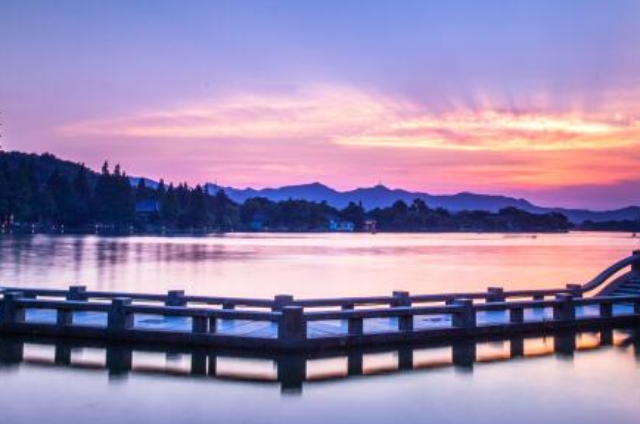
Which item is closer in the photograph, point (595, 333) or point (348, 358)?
point (348, 358)

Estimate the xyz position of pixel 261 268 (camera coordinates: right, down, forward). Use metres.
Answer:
(-4.34, 4.25, 52.44)

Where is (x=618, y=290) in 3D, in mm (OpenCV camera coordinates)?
(10044, 2663, 22683)

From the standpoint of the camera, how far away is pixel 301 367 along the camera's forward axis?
13.6 m

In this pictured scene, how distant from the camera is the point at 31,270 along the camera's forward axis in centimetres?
4314

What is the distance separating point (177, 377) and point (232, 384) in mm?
1172

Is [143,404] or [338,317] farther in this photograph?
[338,317]

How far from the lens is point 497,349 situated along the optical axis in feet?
51.6

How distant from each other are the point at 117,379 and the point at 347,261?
54.4m

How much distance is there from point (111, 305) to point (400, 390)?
7.33 m

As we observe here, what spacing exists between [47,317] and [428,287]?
2359cm

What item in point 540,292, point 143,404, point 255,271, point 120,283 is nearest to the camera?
point 143,404

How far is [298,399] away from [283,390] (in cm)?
60

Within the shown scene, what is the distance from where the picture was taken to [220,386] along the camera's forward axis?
39.7ft

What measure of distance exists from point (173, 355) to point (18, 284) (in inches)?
868

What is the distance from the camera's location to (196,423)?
996 cm

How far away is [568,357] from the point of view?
49.2 feet

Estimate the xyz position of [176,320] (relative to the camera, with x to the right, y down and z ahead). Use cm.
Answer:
(-353, 266, 1738)

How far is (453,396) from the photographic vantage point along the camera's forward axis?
37.6 ft

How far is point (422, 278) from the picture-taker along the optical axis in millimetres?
44173

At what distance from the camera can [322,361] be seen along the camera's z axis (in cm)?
1412

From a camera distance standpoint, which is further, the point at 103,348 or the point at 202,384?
the point at 103,348

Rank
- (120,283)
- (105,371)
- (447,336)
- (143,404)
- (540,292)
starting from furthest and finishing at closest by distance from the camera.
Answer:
(120,283)
(540,292)
(447,336)
(105,371)
(143,404)
